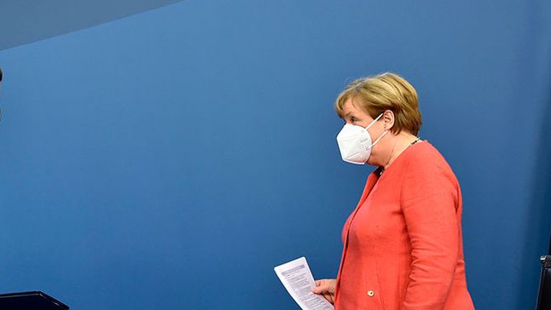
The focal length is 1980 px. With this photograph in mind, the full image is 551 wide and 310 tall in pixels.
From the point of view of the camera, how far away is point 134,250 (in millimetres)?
8094

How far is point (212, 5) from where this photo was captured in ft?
27.2

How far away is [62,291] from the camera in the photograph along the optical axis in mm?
8023

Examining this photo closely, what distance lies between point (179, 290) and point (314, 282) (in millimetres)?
2141

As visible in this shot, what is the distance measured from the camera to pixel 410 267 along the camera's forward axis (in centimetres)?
526

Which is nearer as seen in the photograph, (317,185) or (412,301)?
(412,301)

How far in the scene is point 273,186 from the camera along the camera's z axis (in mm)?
8212

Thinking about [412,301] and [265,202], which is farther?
[265,202]

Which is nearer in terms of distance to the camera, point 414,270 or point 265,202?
point 414,270

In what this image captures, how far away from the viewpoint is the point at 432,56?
840cm

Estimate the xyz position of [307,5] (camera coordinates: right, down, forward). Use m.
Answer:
(0.13, -0.63, 8.35)

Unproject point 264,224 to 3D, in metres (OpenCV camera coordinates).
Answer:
(-0.04, 0.29, 8.18)

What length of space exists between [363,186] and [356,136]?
255 centimetres

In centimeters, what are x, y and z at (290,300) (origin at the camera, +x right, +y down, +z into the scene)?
(6, 60, 812)

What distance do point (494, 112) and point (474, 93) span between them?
0.39ft

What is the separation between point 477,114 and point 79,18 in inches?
67.6

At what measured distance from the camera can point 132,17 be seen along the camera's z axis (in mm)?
8254

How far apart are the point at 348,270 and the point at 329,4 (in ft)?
10.0

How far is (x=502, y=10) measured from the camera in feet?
27.7

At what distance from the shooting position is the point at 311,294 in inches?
234

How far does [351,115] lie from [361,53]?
2.69 metres
